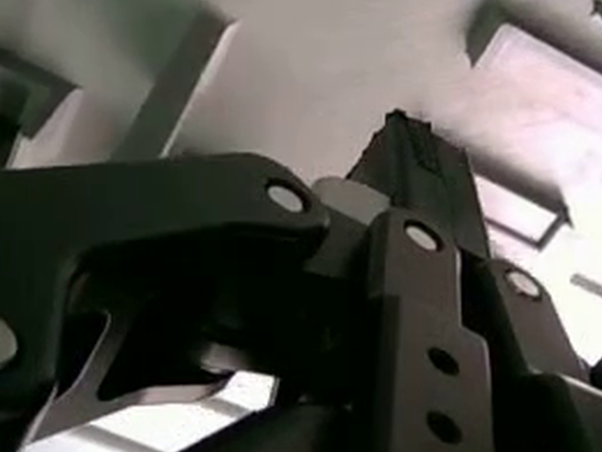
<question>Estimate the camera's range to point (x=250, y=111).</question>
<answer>around 29.3 cm</answer>
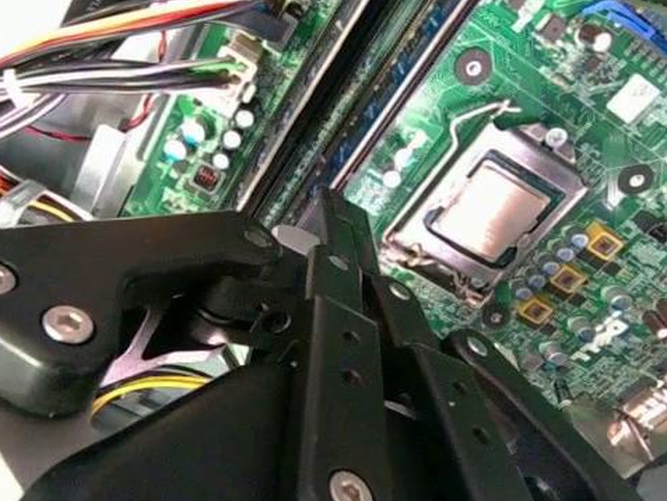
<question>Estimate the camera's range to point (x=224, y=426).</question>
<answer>around 7.4 cm</answer>
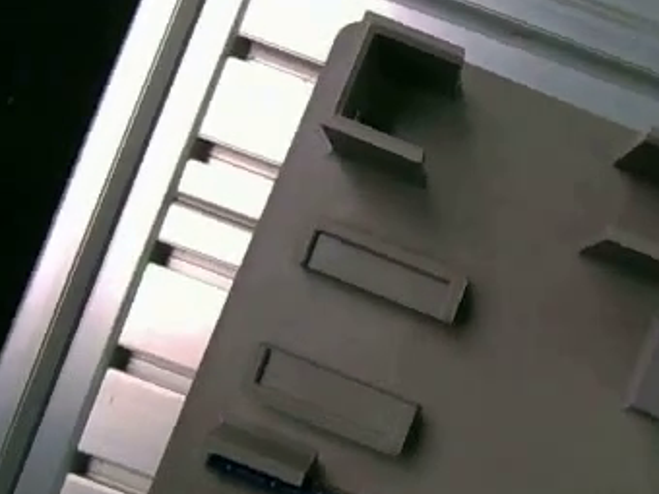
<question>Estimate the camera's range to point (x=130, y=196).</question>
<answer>around 28.6 cm</answer>
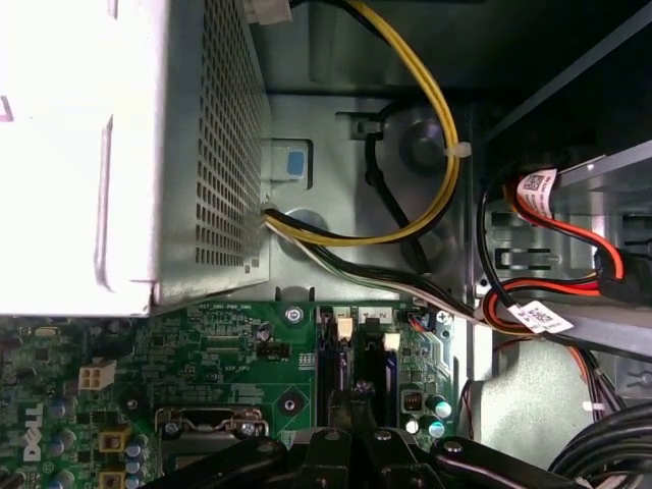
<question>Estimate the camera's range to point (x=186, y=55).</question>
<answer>around 6.8 cm</answer>
